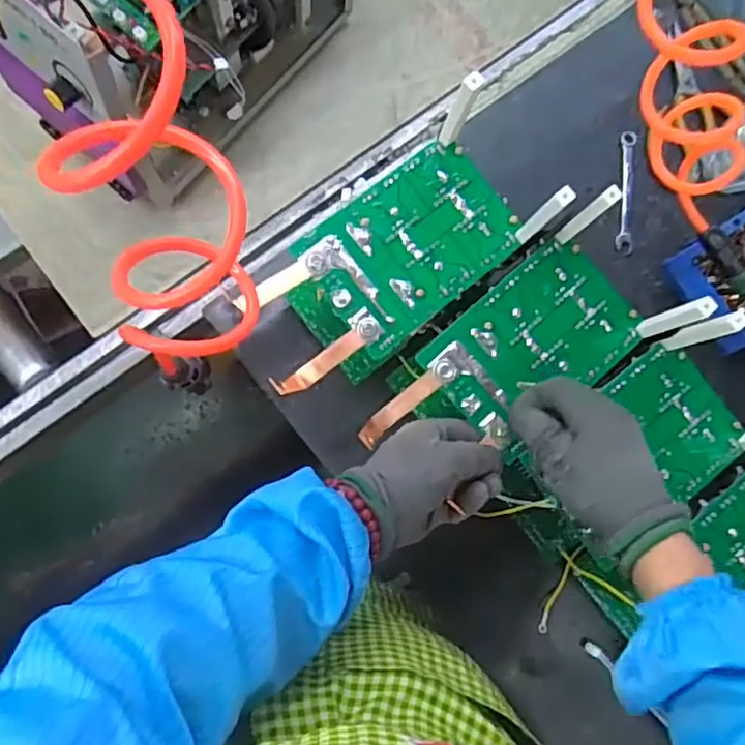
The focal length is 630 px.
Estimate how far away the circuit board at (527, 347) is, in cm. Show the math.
Edges: (457, 411), (607, 280)
True span across the view ≈ 15.9 cm
Span in the image = √((607 - 457)² + (411 - 280)²) = 199 px
Distance = focal length · true span / span in the image = 630 · 15.9 / 199 = 50.3 cm
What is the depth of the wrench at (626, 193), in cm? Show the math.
Edges: (629, 130), (623, 254)
True span across the view ≈ 13.2 cm
Span in the image = √((629 - 623)² + (254 - 130)²) = 124 px
Distance = focal length · true span / span in the image = 630 · 13.2 / 124 = 67.1 cm
